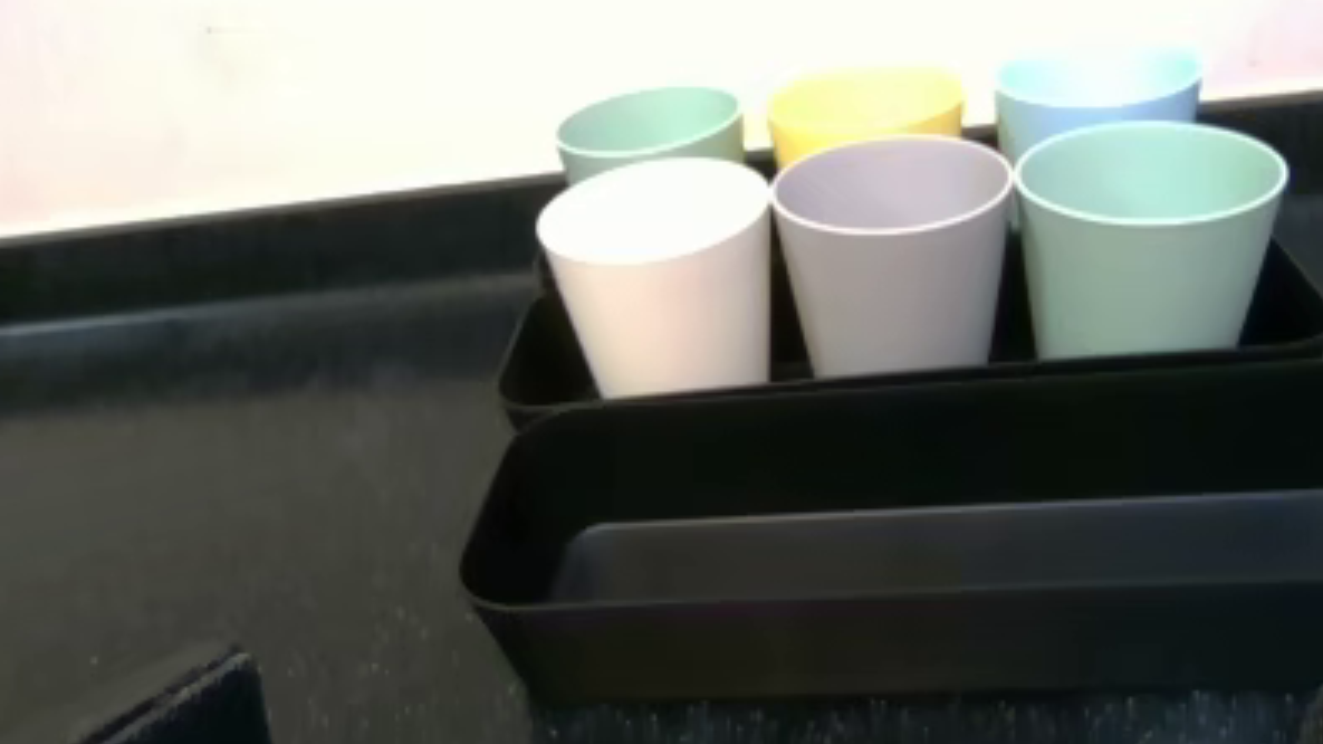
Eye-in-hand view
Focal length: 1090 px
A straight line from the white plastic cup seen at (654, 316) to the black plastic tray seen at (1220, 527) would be 18.5 centimetres long.
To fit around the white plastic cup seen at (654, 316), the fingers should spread 7.0 centimetres.
